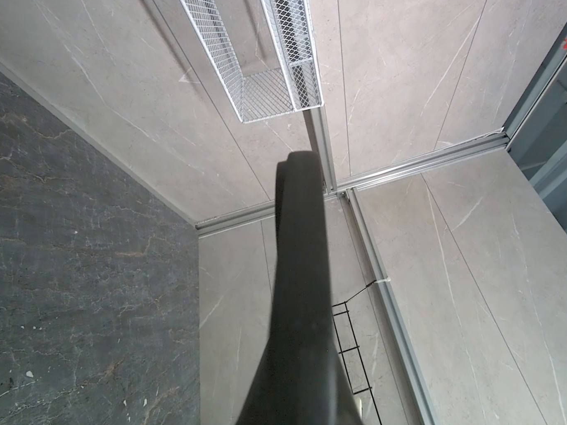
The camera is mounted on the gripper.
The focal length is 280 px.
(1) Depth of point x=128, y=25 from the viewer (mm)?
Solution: It's about 395 millimetres away.
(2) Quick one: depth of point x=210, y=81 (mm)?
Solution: Point x=210, y=81 sits about 489 millimetres away.
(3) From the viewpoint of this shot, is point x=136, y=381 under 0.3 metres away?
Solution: No.
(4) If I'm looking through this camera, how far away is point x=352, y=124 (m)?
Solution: Somewhere near 0.633 metres.
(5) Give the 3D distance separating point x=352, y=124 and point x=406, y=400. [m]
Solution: About 0.580 metres.
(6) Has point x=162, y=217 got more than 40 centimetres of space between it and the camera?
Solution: Yes.
